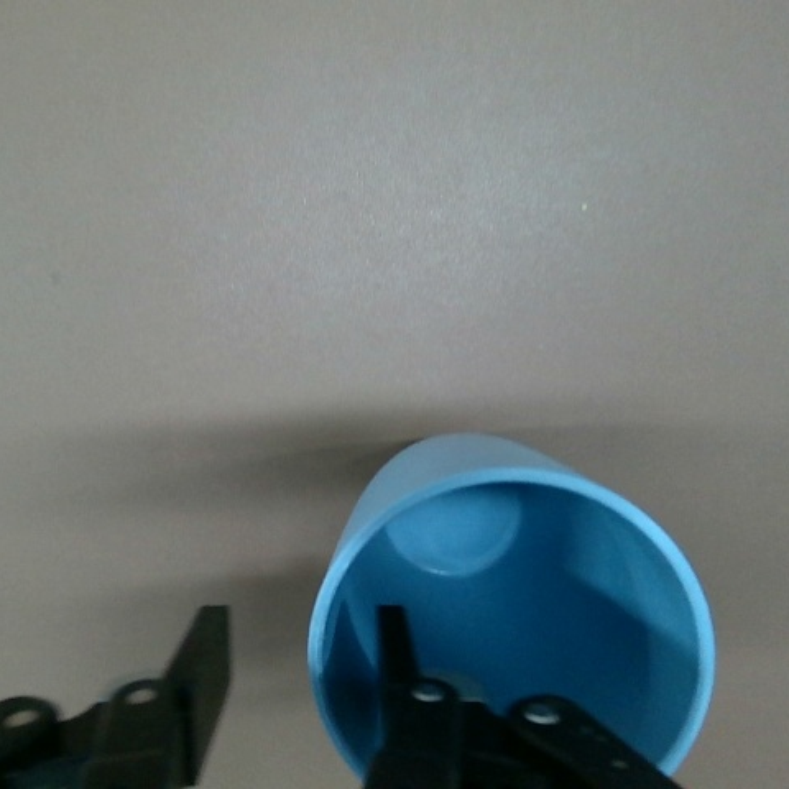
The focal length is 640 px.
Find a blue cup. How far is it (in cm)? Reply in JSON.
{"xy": [538, 584], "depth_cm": 19.6}
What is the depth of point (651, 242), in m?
0.201
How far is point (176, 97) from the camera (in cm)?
20.3
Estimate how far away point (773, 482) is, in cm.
20.9
